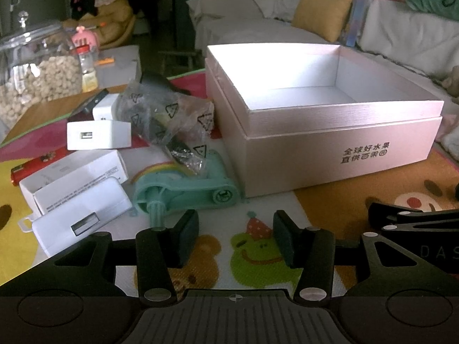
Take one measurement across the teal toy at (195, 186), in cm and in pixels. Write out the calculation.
Real size ≈ 6.4 cm
Edges: (139, 208), (227, 175)
Size in the image = sqrt((227 - 139)^2 + (208 - 175)^2) = 94 px
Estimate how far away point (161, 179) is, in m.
0.162
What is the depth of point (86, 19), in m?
1.870
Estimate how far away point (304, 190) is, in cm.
19.5
